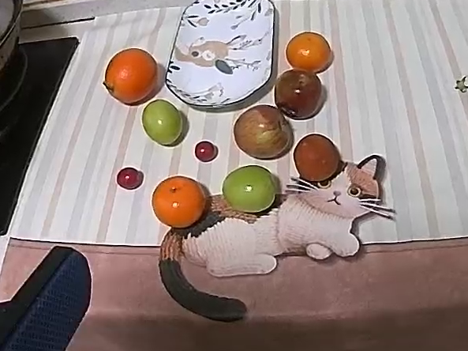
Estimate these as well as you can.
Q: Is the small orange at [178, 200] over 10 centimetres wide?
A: No
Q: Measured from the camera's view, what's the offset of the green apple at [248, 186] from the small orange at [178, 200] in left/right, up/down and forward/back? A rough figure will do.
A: Right: 8 centimetres, up: 2 centimetres and forward: 1 centimetre
